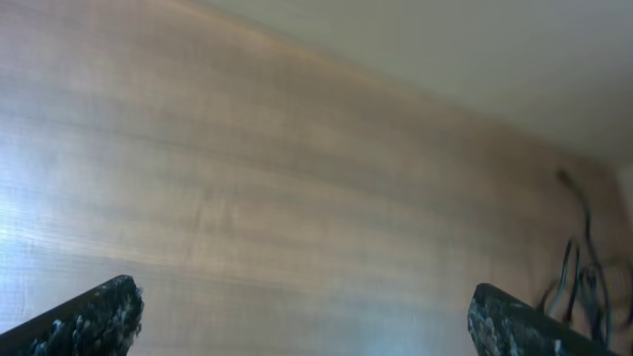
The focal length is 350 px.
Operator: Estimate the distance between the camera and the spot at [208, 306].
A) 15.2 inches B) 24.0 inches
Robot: A
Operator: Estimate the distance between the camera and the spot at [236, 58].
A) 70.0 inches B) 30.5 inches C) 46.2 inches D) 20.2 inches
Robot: D
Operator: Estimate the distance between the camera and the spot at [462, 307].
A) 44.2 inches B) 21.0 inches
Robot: B
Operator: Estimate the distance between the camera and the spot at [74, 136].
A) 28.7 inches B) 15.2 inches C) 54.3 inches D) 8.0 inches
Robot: B
